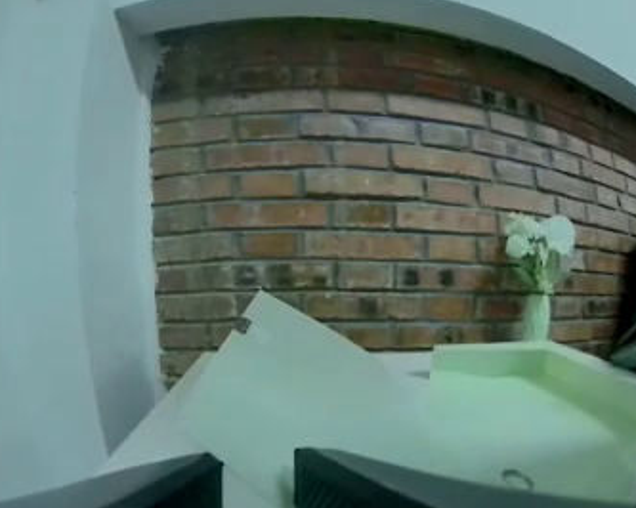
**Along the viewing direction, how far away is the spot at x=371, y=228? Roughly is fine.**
57 centimetres

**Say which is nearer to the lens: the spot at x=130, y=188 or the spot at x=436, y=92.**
The spot at x=130, y=188

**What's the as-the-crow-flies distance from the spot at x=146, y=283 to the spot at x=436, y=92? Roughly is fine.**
72 centimetres

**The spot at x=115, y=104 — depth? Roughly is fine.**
42 centimetres

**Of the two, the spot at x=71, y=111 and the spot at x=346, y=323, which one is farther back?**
The spot at x=346, y=323

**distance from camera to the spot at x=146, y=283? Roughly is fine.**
49 centimetres

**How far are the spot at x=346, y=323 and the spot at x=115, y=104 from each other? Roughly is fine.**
59 centimetres

